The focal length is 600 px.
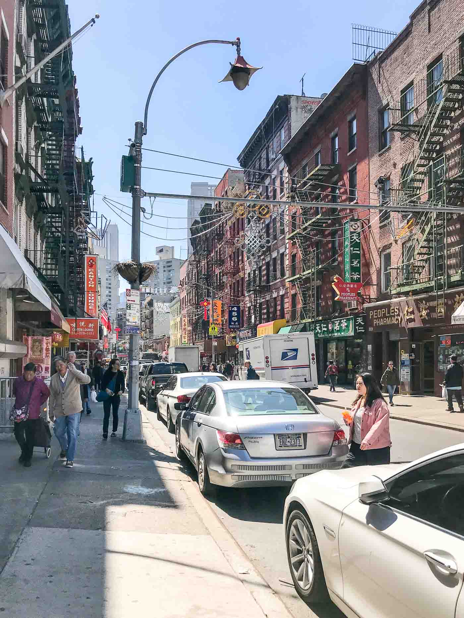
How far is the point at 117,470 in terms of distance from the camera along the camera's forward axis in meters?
9.20

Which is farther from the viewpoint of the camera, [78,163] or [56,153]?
[78,163]

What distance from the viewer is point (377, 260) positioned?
99.8 ft

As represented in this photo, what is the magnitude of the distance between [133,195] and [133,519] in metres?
8.90

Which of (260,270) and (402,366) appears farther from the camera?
(260,270)

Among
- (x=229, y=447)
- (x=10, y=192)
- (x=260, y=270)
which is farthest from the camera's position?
(x=260, y=270)

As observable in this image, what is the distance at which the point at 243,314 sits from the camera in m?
58.5

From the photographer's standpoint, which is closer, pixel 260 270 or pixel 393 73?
pixel 393 73

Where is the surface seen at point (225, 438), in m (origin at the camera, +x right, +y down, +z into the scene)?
(-0.07, 1.57, 7.25)

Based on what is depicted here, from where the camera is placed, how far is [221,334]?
66125mm

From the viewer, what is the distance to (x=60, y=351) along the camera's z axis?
3691cm

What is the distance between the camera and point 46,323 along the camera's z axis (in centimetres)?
2212

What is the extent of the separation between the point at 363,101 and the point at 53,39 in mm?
16227

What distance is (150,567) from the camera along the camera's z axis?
4941 mm

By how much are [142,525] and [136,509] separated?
0.65m

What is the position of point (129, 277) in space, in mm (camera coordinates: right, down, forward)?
(-2299, -701, 13523)

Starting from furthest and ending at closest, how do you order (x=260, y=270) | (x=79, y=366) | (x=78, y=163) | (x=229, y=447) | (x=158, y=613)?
(x=260, y=270)
(x=78, y=163)
(x=79, y=366)
(x=229, y=447)
(x=158, y=613)

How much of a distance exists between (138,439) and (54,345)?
14049mm

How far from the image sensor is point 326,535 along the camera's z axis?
4047 millimetres

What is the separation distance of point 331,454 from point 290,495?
99.9 inches

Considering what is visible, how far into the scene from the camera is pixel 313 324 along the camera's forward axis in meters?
39.0

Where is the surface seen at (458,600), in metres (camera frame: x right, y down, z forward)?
(1.00, 1.29, 2.65)

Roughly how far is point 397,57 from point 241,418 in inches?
1059
